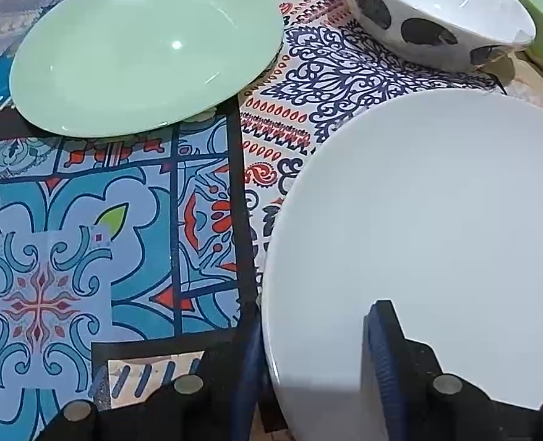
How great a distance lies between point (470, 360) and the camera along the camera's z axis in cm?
11.6

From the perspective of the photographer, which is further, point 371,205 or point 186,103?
point 186,103

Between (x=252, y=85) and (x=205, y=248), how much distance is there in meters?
0.099

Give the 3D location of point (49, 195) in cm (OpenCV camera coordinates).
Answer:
(-11.1, -1.2, 16.6)

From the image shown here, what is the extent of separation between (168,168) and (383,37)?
0.473 ft

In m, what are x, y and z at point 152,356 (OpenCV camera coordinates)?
(-0.047, 0.052, 0.136)

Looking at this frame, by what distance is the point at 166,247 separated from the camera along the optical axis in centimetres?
15.5

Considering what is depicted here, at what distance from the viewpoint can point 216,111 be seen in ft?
0.636

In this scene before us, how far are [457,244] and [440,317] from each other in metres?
0.032

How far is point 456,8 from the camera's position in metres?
0.234

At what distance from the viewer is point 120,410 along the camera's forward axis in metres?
0.073

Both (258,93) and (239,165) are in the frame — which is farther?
(258,93)

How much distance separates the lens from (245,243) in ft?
0.507

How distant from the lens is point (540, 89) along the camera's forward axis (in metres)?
0.210

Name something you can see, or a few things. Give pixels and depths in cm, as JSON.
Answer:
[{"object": "large white plate", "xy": [469, 264], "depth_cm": 13.4}, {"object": "green plate", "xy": [147, 47], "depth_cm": 21.7}, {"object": "patterned blue cloth", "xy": [42, 264], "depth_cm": 15.0}]

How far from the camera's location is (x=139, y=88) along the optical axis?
0.198 metres

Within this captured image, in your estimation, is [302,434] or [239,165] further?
[239,165]
